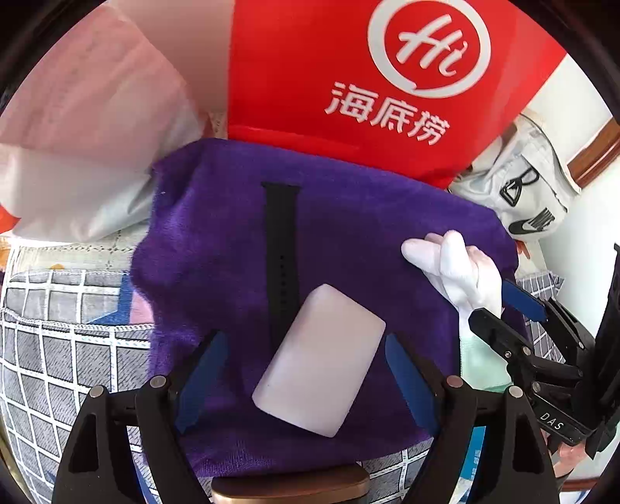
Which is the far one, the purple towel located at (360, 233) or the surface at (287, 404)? The purple towel located at (360, 233).
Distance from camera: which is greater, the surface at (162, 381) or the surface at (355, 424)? The surface at (355, 424) is farther.
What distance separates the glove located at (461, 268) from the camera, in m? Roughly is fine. It's about 0.15 m away.
